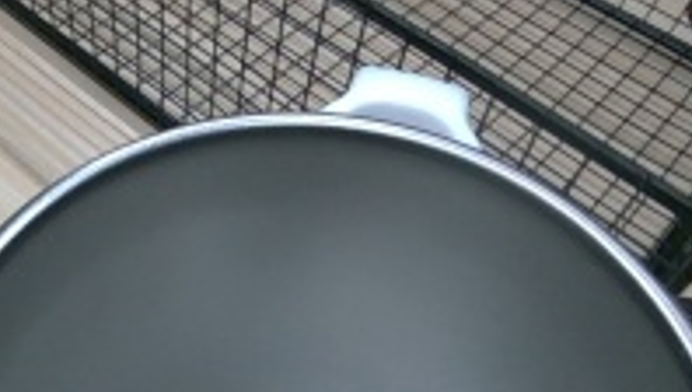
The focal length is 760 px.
range to the point at column 197, row 99 - 31.0 centimeters.
basket visible - True.
